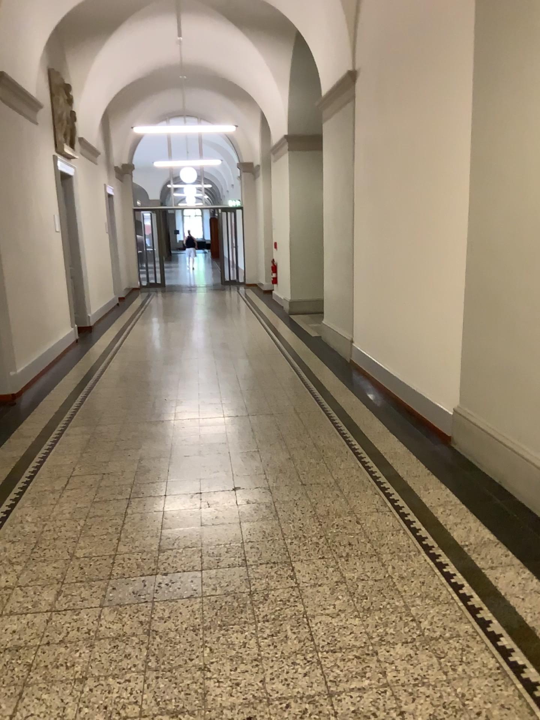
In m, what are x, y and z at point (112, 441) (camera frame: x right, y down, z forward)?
(-1.14, 0.60, 4.29)

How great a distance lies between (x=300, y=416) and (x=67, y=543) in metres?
2.30

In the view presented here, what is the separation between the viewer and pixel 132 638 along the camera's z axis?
7.27 ft

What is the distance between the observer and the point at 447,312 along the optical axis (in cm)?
412

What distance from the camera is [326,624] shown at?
2.26m

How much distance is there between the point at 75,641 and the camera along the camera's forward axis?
87.0 inches

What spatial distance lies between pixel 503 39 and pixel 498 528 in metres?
2.55

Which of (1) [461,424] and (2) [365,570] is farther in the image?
(1) [461,424]

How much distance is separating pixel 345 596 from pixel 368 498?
3.07ft

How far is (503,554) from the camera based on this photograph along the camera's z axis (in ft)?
8.91

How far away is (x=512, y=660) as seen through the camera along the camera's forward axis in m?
2.05

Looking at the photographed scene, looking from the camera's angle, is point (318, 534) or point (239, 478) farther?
point (239, 478)

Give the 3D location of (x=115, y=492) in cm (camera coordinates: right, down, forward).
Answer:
(-90, 78, 345)

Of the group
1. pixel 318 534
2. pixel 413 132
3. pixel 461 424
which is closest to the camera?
pixel 318 534

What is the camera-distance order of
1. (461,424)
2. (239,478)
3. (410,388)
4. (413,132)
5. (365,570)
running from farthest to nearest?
(410,388)
(413,132)
(461,424)
(239,478)
(365,570)

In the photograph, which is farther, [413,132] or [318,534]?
[413,132]

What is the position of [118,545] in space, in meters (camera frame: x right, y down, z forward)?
(-0.73, 0.90, 2.87)

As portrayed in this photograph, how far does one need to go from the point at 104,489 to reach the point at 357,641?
187 cm

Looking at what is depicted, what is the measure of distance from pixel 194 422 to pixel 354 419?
1.27m

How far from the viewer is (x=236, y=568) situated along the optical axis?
105 inches

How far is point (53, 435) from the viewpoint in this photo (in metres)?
4.43

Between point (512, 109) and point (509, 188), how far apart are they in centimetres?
40

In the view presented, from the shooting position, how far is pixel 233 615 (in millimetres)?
2332
